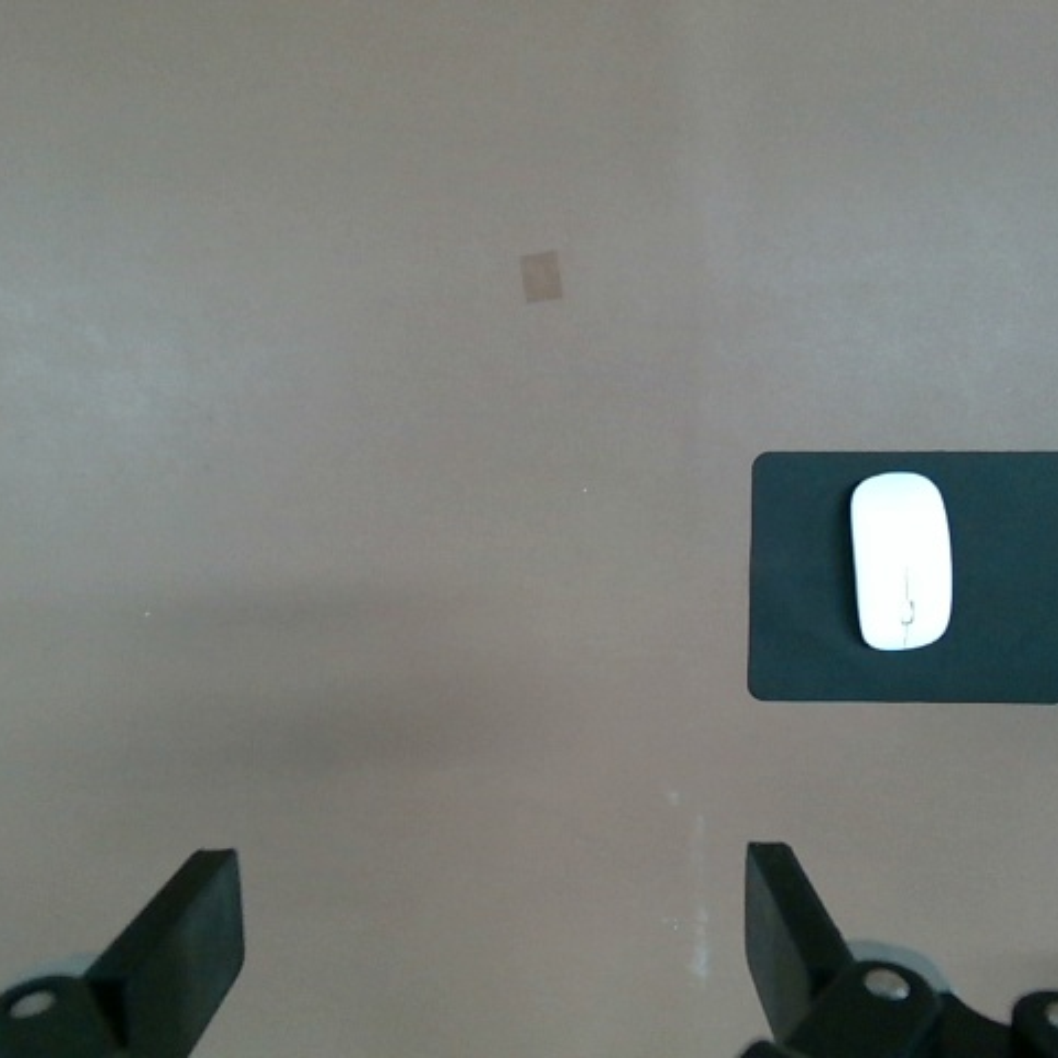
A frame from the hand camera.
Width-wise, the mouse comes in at fifty-eight millimetres.
